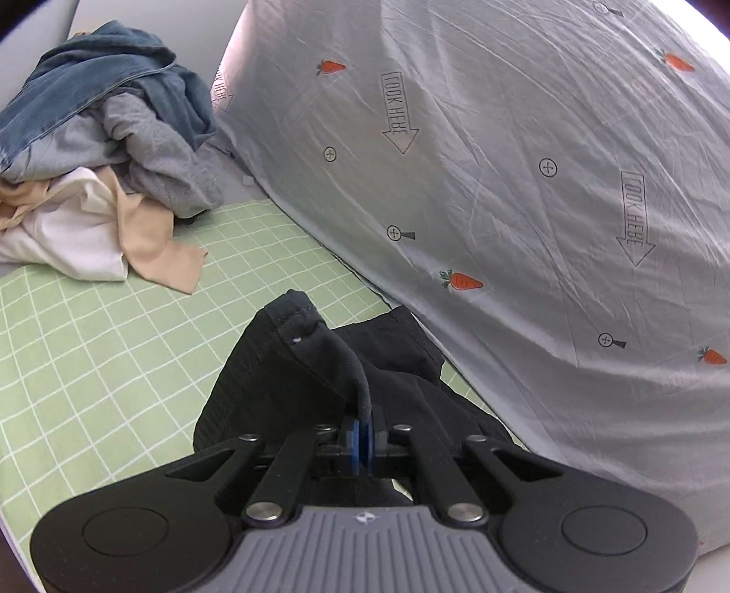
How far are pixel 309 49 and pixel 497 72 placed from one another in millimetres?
370

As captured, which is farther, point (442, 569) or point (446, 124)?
point (446, 124)

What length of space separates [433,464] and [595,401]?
0.600 meters

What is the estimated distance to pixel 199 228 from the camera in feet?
1.632

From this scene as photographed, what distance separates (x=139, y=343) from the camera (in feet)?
1.107

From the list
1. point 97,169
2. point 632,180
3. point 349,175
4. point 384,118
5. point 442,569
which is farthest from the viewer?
point 349,175

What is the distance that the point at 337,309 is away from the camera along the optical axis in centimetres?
54.4

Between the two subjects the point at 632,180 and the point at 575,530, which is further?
the point at 632,180

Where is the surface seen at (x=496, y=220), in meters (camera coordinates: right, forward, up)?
(0.207, 0.479, 0.174)

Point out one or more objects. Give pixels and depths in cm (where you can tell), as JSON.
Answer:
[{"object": "big pale duvet", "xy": [502, 183], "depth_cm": 44.9}, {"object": "black trousers", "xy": [315, 361]}]

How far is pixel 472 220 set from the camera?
0.495 m

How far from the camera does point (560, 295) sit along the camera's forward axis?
479 millimetres

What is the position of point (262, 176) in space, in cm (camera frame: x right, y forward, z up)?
(-21.8, 66.5, 34.2)

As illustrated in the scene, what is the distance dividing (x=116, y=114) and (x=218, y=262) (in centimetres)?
27.5

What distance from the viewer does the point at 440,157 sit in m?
0.467

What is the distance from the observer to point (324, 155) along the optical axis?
1.862 ft

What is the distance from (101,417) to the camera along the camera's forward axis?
0.871 ft

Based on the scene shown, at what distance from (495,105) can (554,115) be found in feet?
0.301
